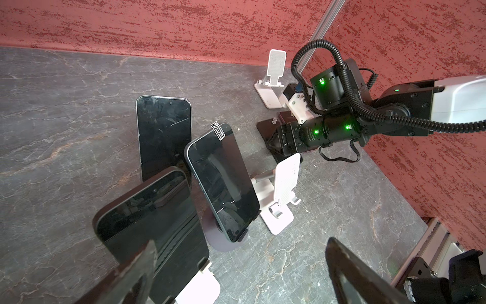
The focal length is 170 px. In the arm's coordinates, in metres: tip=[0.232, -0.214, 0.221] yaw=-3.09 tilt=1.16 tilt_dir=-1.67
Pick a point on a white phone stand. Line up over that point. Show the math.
White phone stand: pixel (200, 287)
Going straight down, the gripper lands at: (196, 277)
Offset right in the picture: about 0.013 m
Offset up in the picture: about -0.009 m
Picture right, in the arm's axes = (cos(yaw), sin(yaw)) = (cos(-3.09), sin(-3.09)) = (-0.999, -0.052)
Picture up, in the arm's axes = (-sin(yaw), cos(yaw)) = (0.052, -0.999)
Move = offset right * picture right + offset up * picture up = 0.013 * (-0.999, -0.052) + (-0.009) * (0.052, -0.999) = (-0.013, 0.008) m
New position = tip + move = (0.232, -0.214) + (-0.013, 0.008) = (0.219, -0.206) m
Distance to move = sqrt((-0.013)^2 + 0.008^2) = 0.015 m
Already lined up (within 0.02 m)? 0.015 < 0.02, so yes
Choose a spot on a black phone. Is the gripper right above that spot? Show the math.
Black phone: pixel (152, 223)
Going straight down, the gripper lands at: (196, 277)
Offset right in the picture: about -0.056 m
Offset up in the picture: about 0.028 m
Picture right, in the arm's axes = (cos(yaw), sin(yaw)) = (cos(-3.09), sin(-3.09)) = (-0.999, -0.052)
Picture up, in the arm's axes = (-sin(yaw), cos(yaw)) = (0.052, -0.999)
Move = offset right * picture right + offset up * picture up = -0.056 * (-0.999, -0.052) + 0.028 * (0.052, -0.999) = (0.057, -0.025) m
New position = tip + move = (0.232, -0.214) + (0.057, -0.025) = (0.289, -0.239) m
Distance to move = sqrt(0.057^2 + (-0.025)^2) = 0.062 m
Lined up (within 0.02 m)? 0.062 >= 0.02, so no
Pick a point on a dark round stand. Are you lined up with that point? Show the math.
Dark round stand: pixel (221, 242)
Going straight down, the gripper lands at: (196, 277)
Offset right in the picture: about 0.040 m
Offset up in the picture: about 0.049 m
Picture right, in the arm's axes = (cos(yaw), sin(yaw)) = (cos(-3.09), sin(-3.09)) = (-0.999, -0.052)
Picture up, in the arm's axes = (-sin(yaw), cos(yaw)) = (0.052, -0.999)
Move = offset right * picture right + offset up * picture up = 0.040 * (-0.999, -0.052) + 0.049 * (0.052, -0.999) = (-0.037, -0.051) m
New position = tip + move = (0.232, -0.214) + (-0.037, -0.051) = (0.195, -0.265) m
Distance to move = sqrt((-0.037)^2 + (-0.051)^2) = 0.063 m
Lined up (within 0.02 m)? 0.063 >= 0.02, so no
